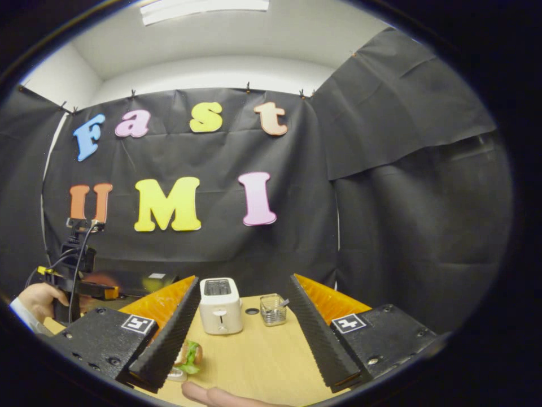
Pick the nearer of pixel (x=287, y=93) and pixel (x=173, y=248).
pixel (x=173, y=248)
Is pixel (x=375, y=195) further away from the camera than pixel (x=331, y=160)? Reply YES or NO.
NO
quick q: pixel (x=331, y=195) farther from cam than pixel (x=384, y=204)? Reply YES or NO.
YES
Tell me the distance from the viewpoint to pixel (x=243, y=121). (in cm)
97.5
